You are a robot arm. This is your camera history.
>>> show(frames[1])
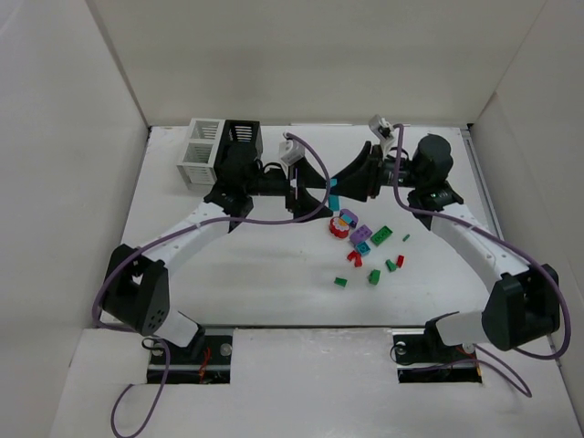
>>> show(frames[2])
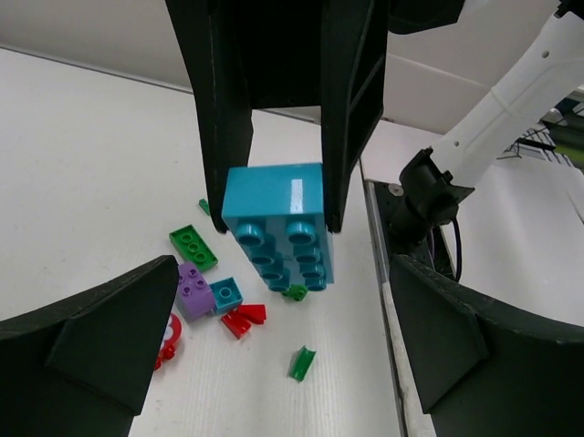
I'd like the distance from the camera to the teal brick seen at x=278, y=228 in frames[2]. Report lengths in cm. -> 11.3
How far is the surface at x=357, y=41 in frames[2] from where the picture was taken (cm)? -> 11.0
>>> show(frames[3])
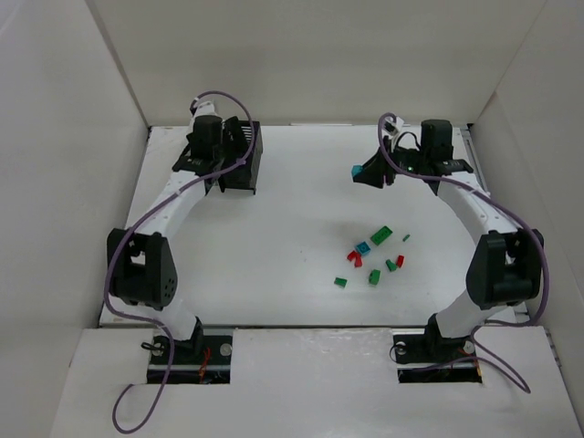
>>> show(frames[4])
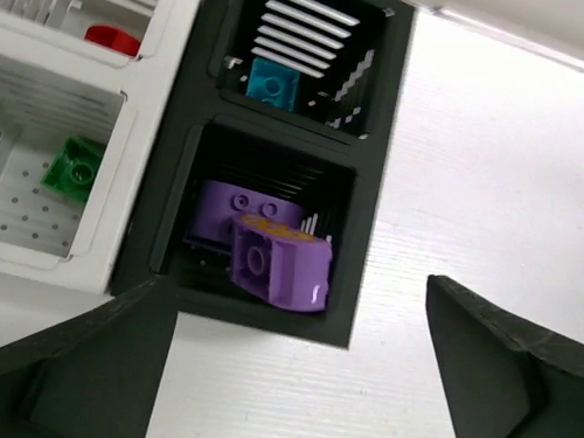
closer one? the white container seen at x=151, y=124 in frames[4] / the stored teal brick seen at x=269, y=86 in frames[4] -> white container
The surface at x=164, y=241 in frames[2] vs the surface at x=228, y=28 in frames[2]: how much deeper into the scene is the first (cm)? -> 31.5
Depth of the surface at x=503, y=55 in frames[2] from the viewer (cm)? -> 67.4
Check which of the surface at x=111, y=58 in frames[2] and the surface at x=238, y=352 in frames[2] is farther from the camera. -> surface at x=111, y=58 in frames[2]
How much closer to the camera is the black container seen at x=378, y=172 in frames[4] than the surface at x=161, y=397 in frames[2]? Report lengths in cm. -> 12.0
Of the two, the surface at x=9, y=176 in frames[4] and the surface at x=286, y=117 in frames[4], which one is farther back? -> surface at x=9, y=176 in frames[4]
